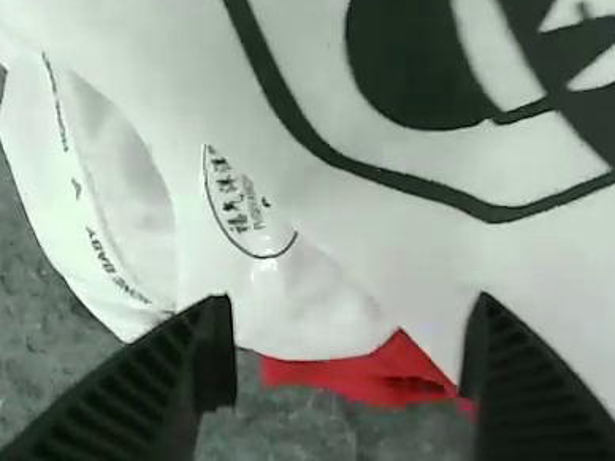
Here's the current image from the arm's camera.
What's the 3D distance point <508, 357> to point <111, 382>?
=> Roughly 6.0 cm in a straight line.
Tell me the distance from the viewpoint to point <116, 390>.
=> I'd say 10.4 cm.
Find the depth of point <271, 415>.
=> 20.2 cm or so.
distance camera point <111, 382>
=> Point <111, 382> sits about 10.6 cm away.
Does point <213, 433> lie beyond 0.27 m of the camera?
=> no
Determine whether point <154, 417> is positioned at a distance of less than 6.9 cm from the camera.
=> no
